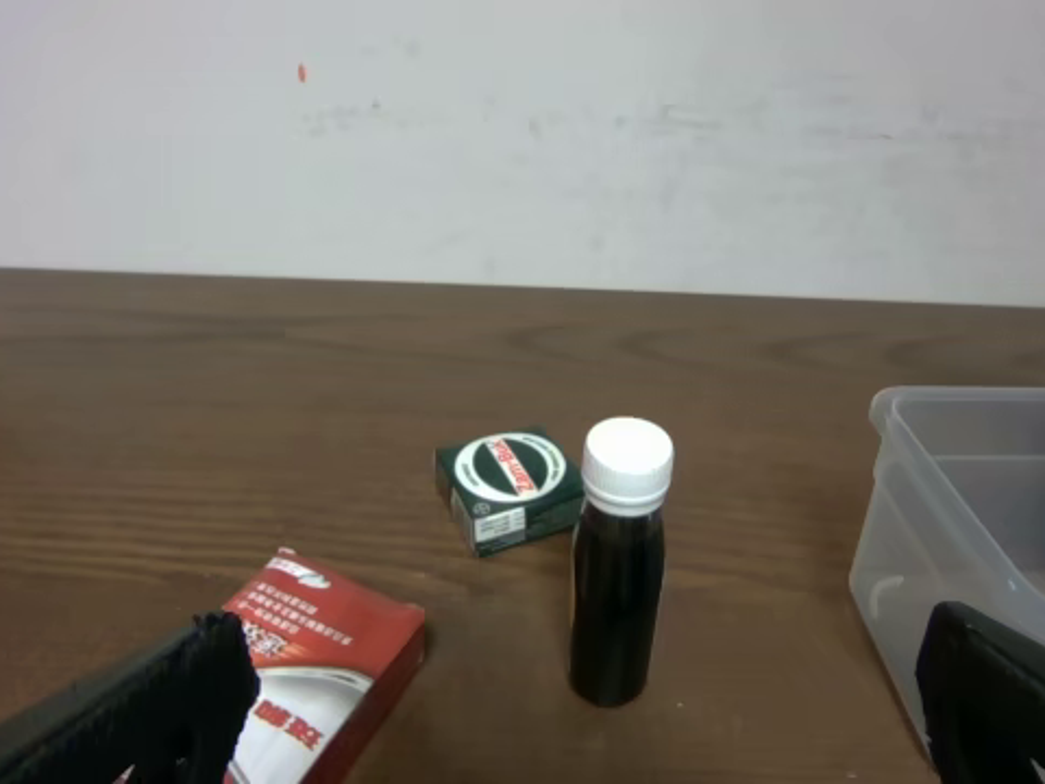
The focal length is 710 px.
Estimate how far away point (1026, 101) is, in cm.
53.4
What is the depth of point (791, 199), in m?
0.58
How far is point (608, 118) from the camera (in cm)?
54.6
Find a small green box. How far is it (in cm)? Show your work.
Pixel: (508, 478)
Endpoints: (494, 436), (528, 542)
Span in the image = sqrt((528 - 494)^2 + (542 - 436)^2) = 111 px
Actual span ≈ 5.9 cm
Depth = focal length * actual span / span in the image = 710 * 5.9 / 111 = 37.7 cm
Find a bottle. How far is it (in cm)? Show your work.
Pixel: (630, 454)
Endpoints: (574, 559), (663, 566)
Span in the image = sqrt((663 - 574)^2 + (566 - 559)^2) = 89 px
Actual span ≈ 3.1 cm
Depth = focal length * actual span / span in the image = 710 * 3.1 / 89 = 24.7 cm
